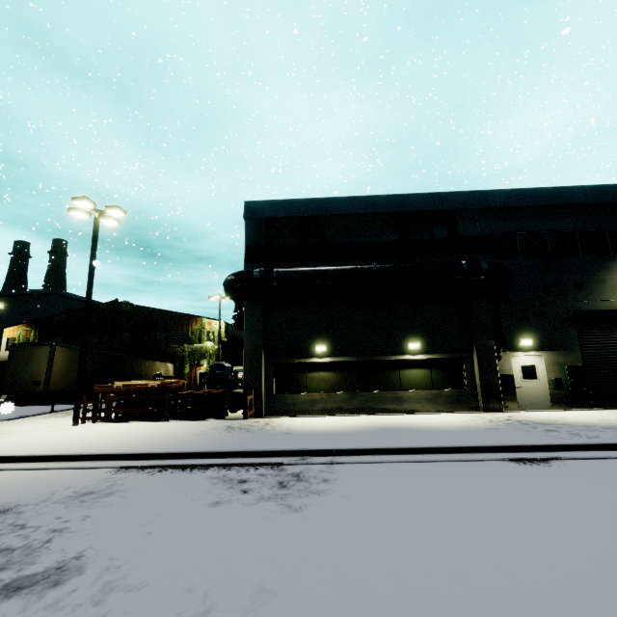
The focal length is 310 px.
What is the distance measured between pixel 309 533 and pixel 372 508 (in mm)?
1316

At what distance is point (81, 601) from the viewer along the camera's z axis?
131 inches

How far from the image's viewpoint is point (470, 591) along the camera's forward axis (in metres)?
3.31

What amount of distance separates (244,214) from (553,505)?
15.7m

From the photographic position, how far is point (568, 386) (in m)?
14.2

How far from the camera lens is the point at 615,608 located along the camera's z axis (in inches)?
118

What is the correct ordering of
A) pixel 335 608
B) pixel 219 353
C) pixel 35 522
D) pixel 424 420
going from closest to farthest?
pixel 335 608
pixel 35 522
pixel 424 420
pixel 219 353

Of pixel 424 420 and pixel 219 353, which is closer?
pixel 424 420

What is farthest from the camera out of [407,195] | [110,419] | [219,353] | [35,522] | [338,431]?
[219,353]

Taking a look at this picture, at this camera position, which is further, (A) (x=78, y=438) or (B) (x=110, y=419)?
(B) (x=110, y=419)

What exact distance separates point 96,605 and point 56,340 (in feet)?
130

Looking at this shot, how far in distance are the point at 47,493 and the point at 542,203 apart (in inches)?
855

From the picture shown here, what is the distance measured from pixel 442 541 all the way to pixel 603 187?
19.9 meters

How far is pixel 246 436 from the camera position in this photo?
10.0m

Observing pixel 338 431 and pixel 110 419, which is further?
pixel 110 419

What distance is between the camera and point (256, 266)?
1573 cm

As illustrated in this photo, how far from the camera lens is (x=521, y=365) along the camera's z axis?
576 inches

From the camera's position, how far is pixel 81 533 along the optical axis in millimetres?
4734

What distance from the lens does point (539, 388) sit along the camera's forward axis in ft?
47.3

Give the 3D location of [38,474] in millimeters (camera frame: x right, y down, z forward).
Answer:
(-6684, 4110, 7625)

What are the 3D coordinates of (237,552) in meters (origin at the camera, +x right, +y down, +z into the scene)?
(-0.95, 3.27, 4.12)

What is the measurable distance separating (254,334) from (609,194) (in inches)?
760

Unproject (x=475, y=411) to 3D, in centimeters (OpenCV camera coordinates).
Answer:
(773, 475, 1427)
